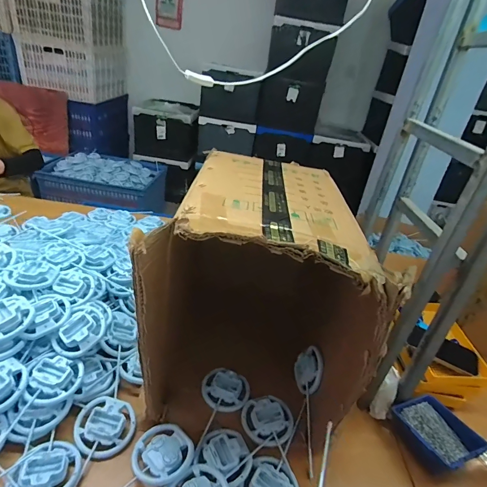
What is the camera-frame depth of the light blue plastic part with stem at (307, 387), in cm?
68.8
